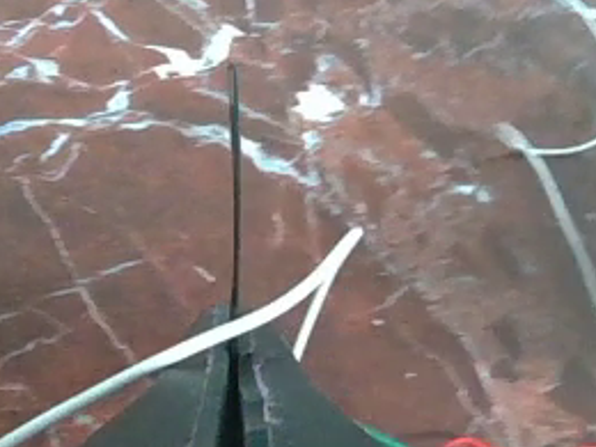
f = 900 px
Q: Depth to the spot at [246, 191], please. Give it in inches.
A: Around 10.5 in.
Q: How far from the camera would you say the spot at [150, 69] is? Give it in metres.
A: Around 0.272 m.
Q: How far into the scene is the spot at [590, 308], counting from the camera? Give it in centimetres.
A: Around 32.8 cm.
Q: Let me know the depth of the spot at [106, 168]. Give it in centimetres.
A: Around 24.4 cm.
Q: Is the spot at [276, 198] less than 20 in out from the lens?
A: Yep.
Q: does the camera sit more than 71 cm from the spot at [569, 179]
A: Nope.
